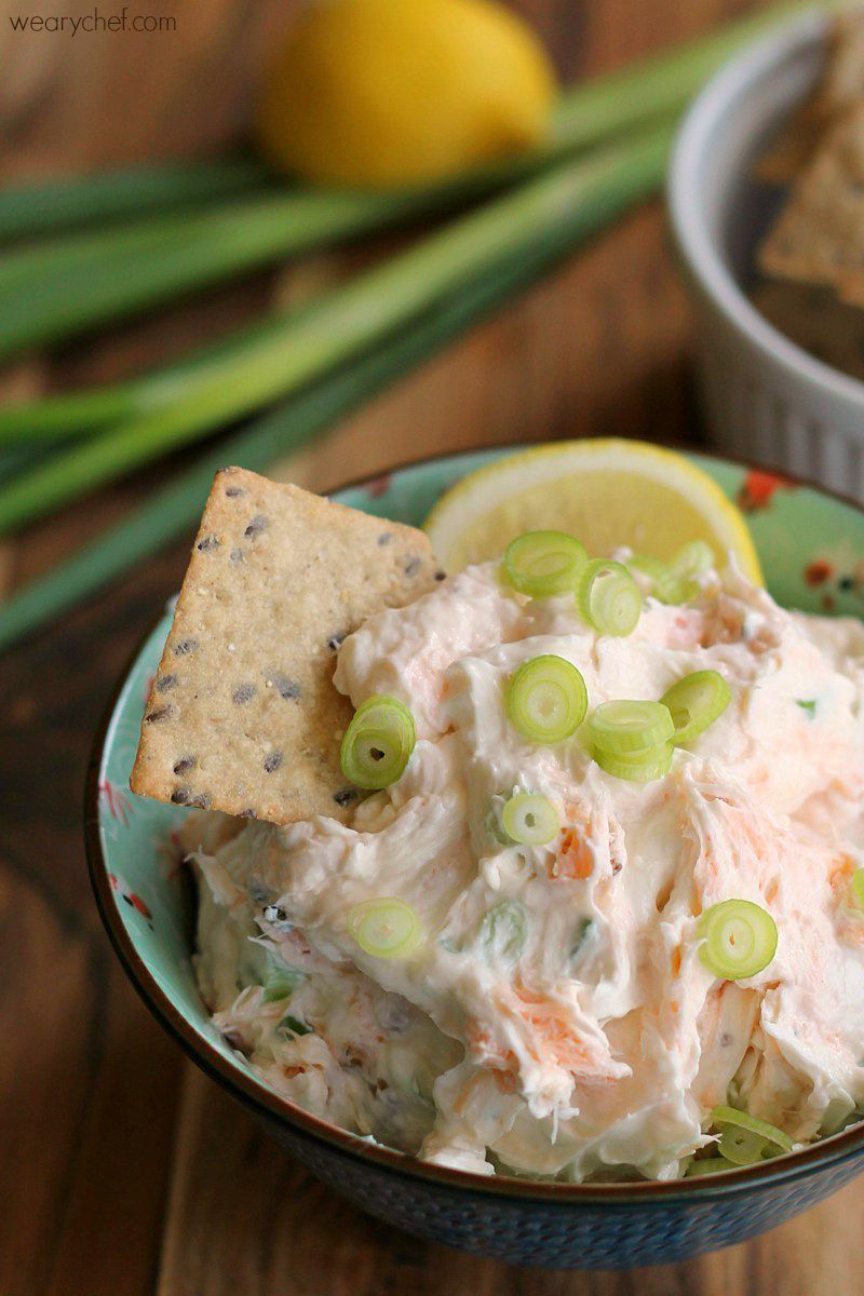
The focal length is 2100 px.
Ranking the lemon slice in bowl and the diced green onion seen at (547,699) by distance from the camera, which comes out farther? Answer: the lemon slice in bowl
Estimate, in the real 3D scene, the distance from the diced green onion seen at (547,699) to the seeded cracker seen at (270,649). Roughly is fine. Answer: My estimate is 4 cm.
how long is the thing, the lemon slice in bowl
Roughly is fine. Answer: I'd put the lemon slice in bowl at 5 cm.
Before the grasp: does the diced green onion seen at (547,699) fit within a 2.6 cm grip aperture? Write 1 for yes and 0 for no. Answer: 1
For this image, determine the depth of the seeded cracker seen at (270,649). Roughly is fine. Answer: Close to 31 cm.
